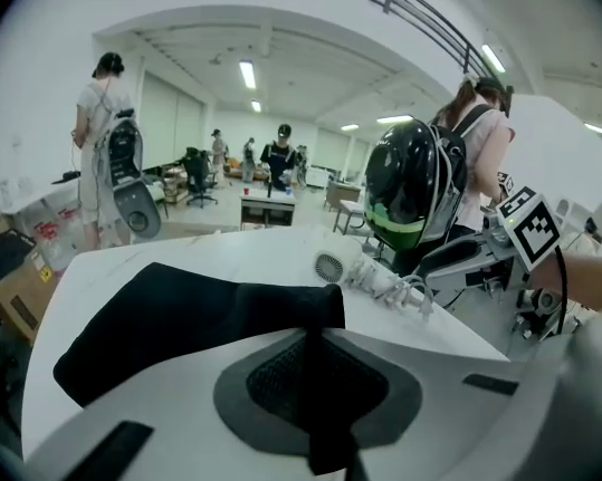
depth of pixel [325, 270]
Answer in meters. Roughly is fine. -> 0.31
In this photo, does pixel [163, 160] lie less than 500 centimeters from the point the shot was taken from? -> Yes
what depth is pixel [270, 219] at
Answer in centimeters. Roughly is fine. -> 210
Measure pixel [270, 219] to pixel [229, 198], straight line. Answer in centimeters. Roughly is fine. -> 231
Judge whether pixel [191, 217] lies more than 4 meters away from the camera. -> No
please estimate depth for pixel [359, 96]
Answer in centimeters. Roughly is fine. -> 267
